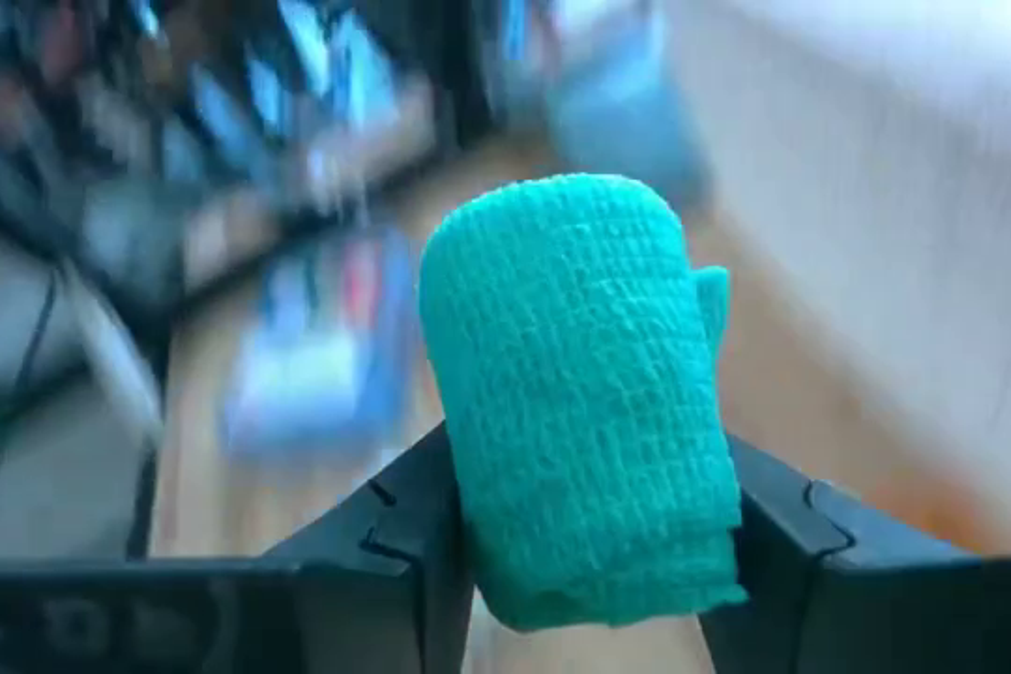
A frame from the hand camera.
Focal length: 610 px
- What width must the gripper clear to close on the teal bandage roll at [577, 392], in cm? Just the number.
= 3.3
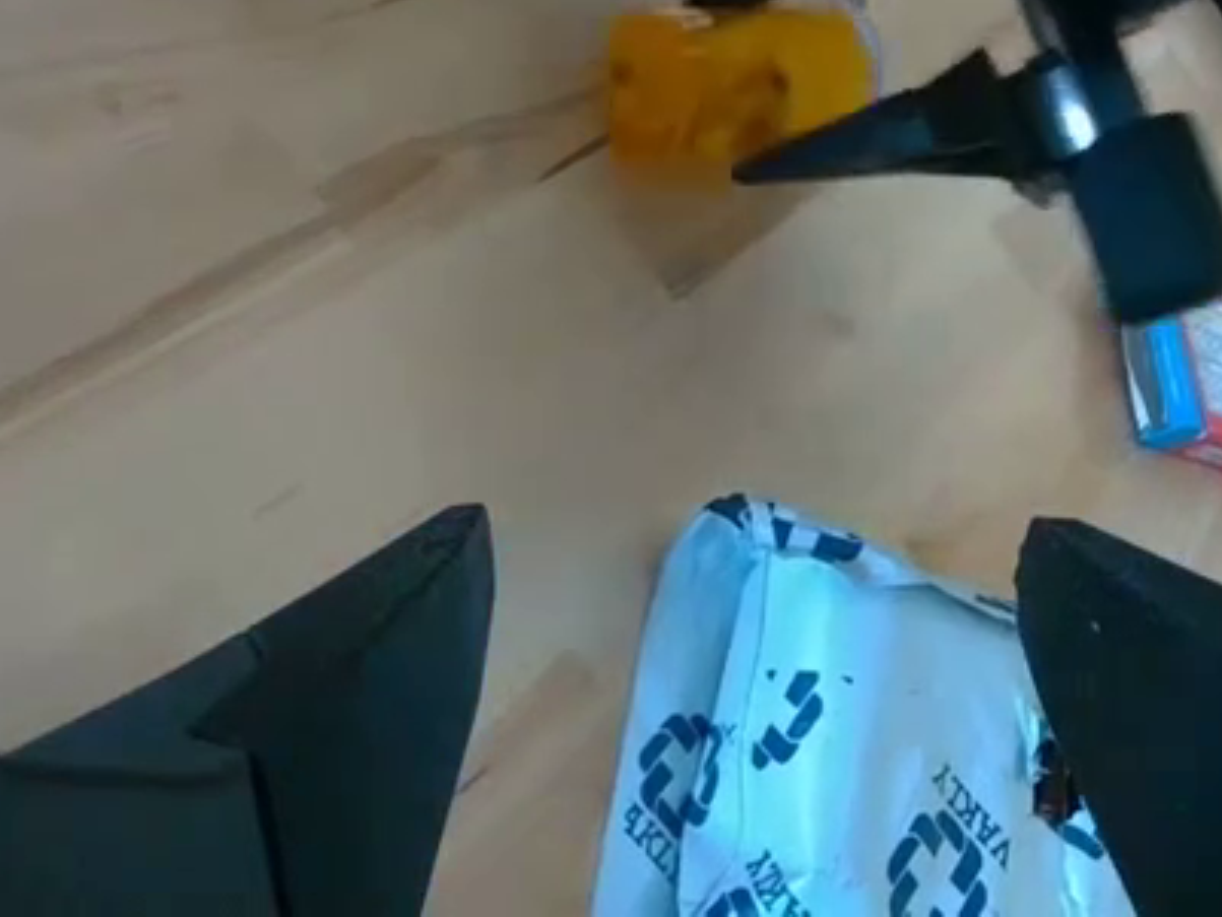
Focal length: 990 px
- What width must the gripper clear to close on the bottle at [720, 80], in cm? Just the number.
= 3.6
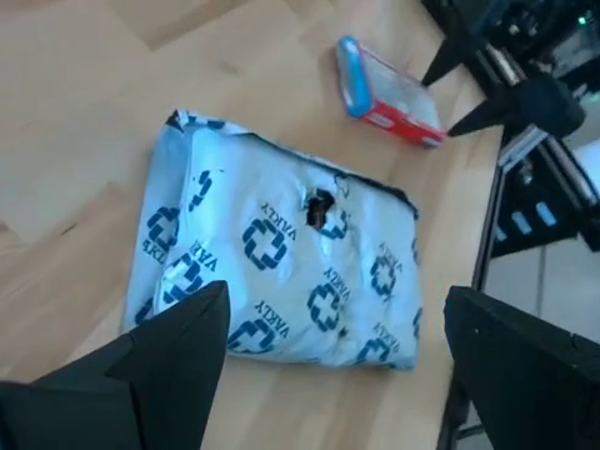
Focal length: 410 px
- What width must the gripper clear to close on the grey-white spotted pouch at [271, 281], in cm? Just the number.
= 11.6
